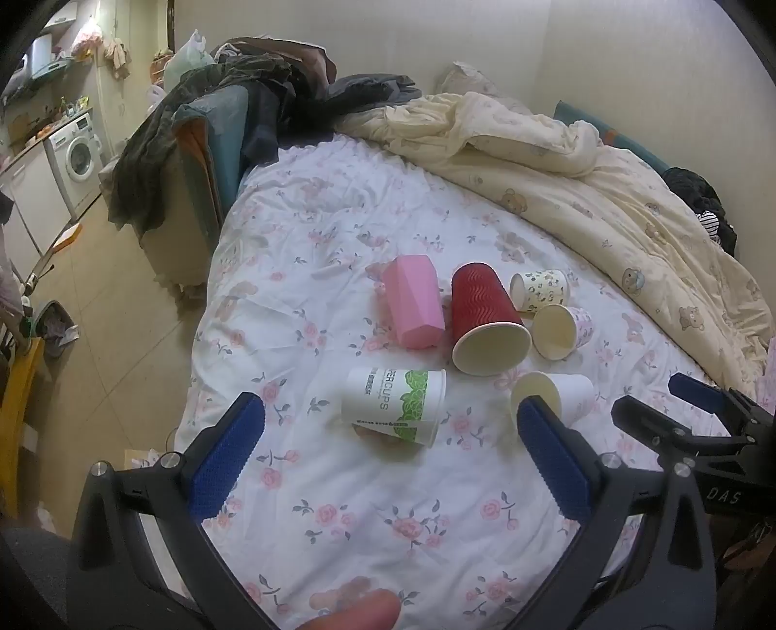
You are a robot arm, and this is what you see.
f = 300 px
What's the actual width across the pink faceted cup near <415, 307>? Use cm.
6.1 centimeters

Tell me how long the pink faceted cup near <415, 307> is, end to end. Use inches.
4.4 inches

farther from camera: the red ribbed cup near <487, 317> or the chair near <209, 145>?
The chair

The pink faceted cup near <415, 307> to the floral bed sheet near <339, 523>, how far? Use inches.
8.7 inches

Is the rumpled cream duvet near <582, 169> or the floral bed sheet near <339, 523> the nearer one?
The floral bed sheet

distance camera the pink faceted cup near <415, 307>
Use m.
0.311 meters

